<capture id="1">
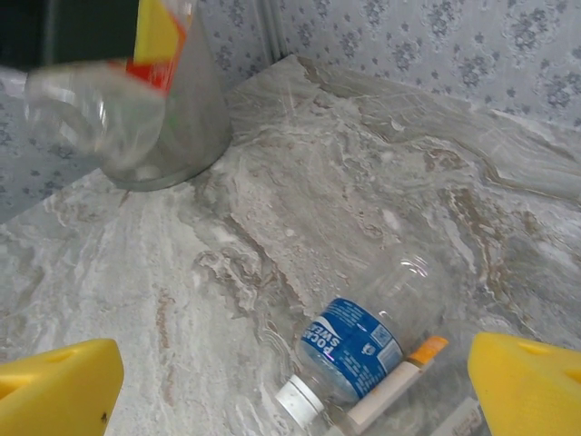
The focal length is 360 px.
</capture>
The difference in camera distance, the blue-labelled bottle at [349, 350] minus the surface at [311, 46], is -47.0cm.
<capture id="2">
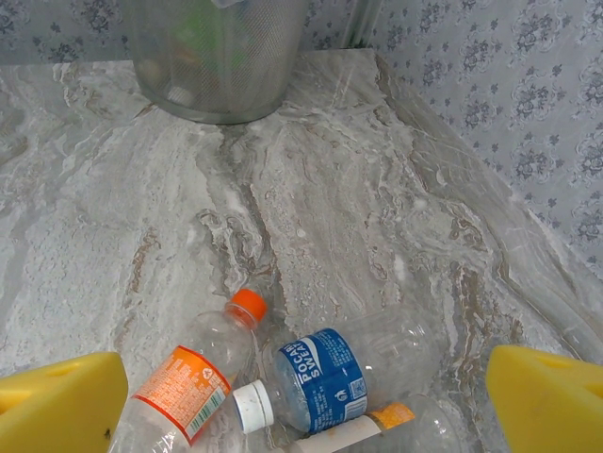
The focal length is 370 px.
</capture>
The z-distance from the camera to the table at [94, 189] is 38.0cm.
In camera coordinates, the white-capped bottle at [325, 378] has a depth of 25.4cm.
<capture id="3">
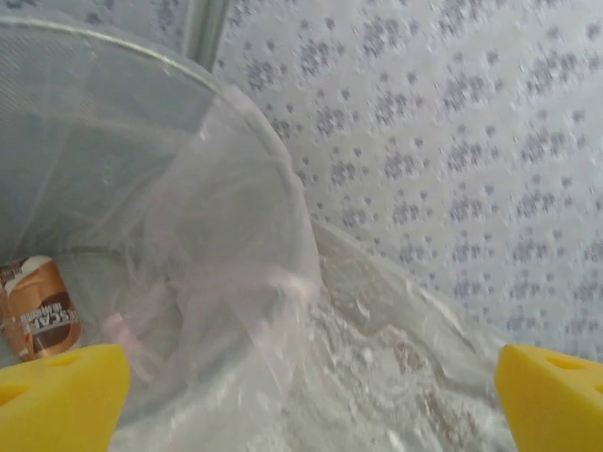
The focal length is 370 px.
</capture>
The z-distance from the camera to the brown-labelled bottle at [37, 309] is 34.1cm.
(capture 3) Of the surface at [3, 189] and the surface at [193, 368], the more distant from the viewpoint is the surface at [3, 189].
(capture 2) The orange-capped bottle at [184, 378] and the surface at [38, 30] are 54.6cm apart.
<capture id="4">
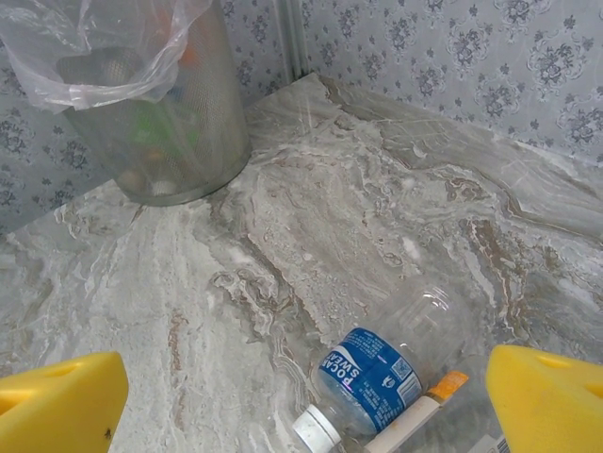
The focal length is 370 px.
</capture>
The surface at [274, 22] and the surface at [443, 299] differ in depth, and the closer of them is the surface at [443, 299].
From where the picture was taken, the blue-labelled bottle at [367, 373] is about 25.6cm away.
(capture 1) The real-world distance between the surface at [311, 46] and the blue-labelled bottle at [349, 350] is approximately 64.4cm.
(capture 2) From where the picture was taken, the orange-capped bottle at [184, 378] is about 23.6cm away.
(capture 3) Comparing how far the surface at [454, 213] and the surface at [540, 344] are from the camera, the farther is the surface at [540, 344].
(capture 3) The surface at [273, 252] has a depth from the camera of 21.3cm.
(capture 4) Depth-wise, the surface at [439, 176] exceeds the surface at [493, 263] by 10.4cm.
